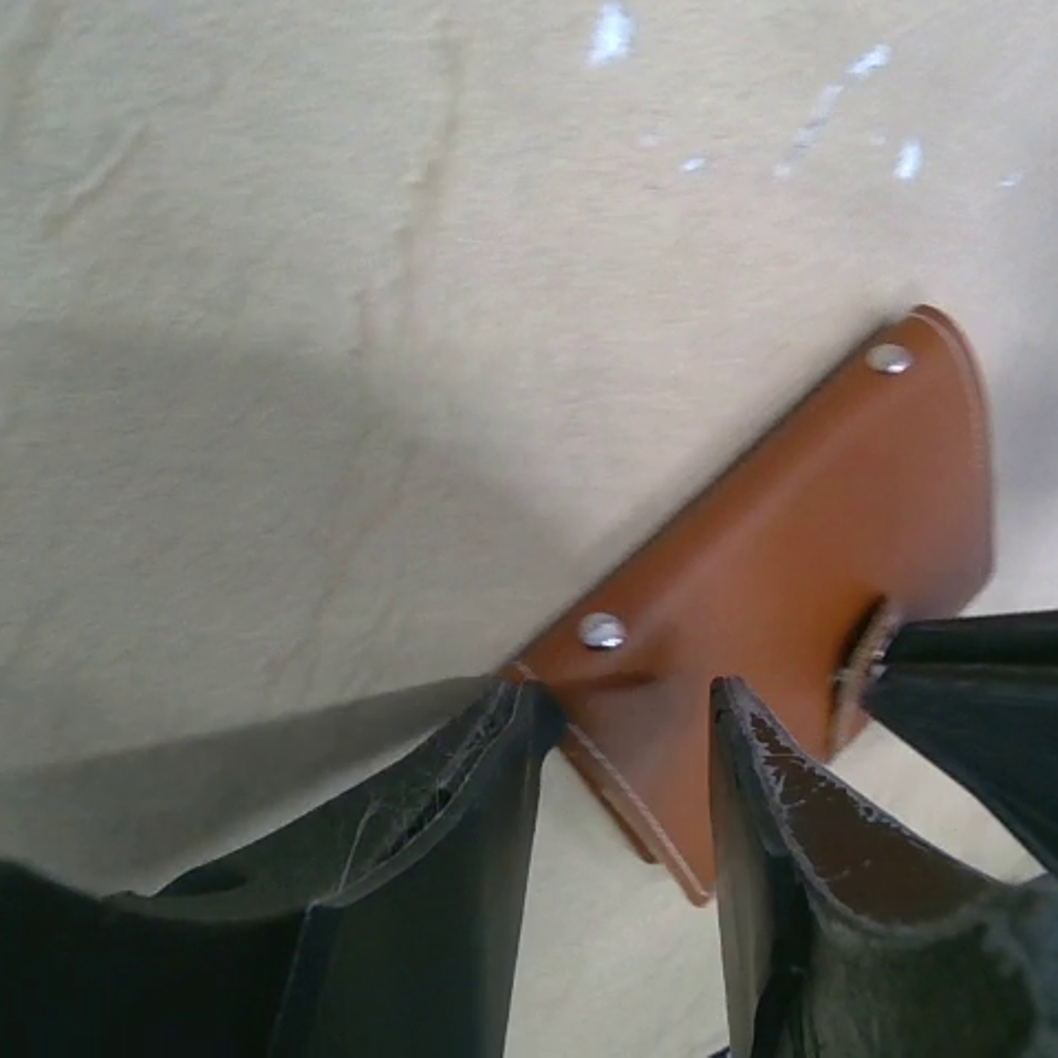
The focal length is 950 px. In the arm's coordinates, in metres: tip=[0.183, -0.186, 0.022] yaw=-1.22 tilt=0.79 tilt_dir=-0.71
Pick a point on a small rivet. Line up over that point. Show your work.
Small rivet: at (600, 629)
Going straight down, the gripper lands at: (590, 675)
Offset right in the image ≈ 0.004 m
Offset up in the image ≈ 0.006 m
Image right, in the arm's axes = (cos(yaw), sin(yaw)) = (cos(-1.22), sin(-1.22)) = (0.344, -0.939)
Image up, in the arm's axes = (-sin(yaw), cos(yaw)) = (0.939, 0.344)
Move = offset right · image right + offset up · image up = 0.004 · (0.344, -0.939) + 0.006 · (0.939, 0.344) = (0.007, -0.002) m
Goal = tip + move = (0.183, -0.186) + (0.007, -0.002) = (0.190, -0.188) m
Length of the move = √(0.007² + (-0.002)²) = 0.007 m
Lined up already (within 0.02 m)? 0.007 < 0.02, so yes
